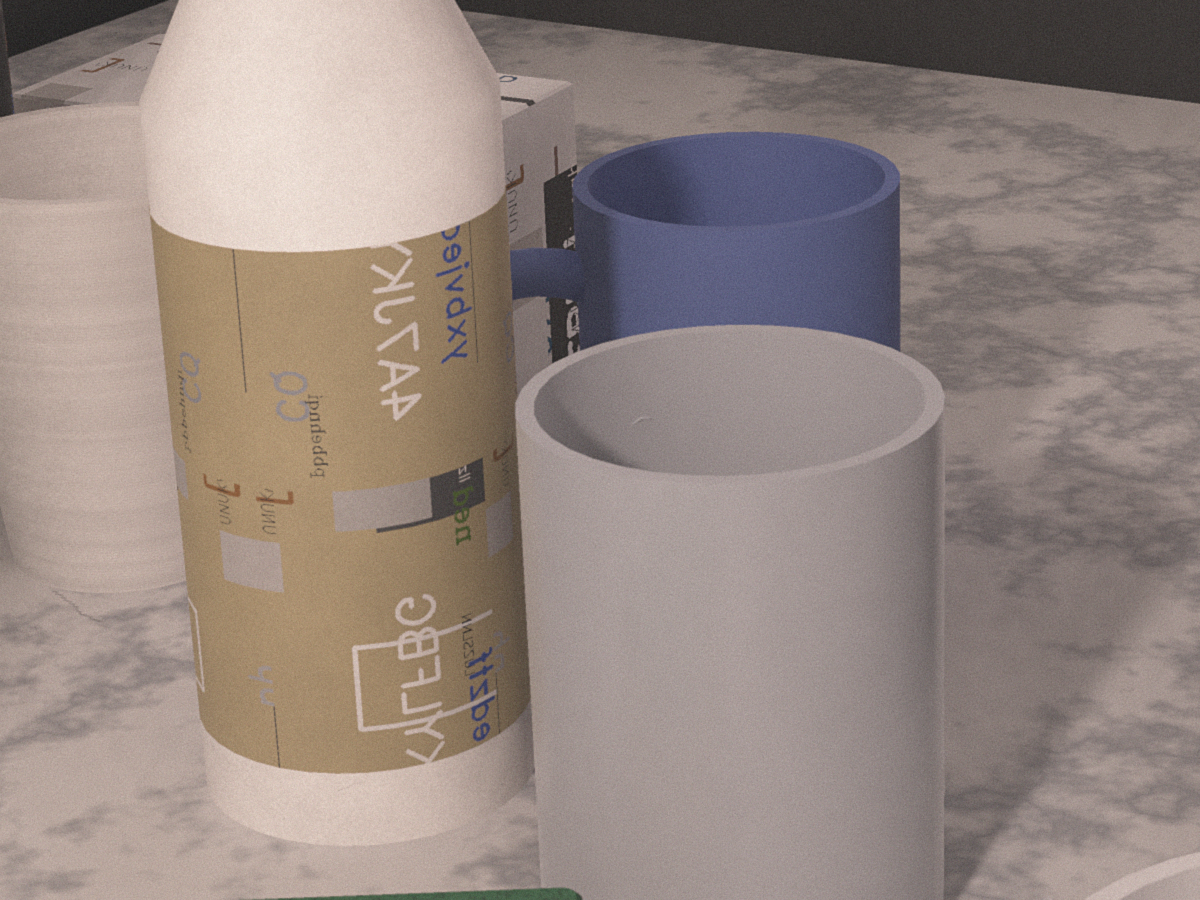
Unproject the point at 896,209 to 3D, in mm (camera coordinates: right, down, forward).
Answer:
(59, -48, 629)

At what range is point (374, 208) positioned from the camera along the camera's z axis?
1.741 feet

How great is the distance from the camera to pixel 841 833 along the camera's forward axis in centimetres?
51.1

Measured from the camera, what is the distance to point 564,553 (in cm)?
50.3

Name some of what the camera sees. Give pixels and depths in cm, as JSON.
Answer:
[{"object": "mug", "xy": [736, 616], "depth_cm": 49.2}]

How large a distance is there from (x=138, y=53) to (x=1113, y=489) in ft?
0.920

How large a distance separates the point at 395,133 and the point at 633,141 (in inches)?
17.87

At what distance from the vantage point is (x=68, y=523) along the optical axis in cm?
67.5

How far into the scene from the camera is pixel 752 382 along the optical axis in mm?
549

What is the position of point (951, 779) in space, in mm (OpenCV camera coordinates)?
(66, 62, 589)

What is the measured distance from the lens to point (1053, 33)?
3.312ft

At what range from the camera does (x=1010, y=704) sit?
617 millimetres

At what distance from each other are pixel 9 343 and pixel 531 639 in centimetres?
18.1

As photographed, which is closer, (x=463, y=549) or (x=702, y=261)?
(x=463, y=549)

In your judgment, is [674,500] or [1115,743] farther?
[1115,743]

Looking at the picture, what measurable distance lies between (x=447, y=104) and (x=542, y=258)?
3.98 inches

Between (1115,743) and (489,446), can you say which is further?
(1115,743)

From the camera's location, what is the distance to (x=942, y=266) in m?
0.857
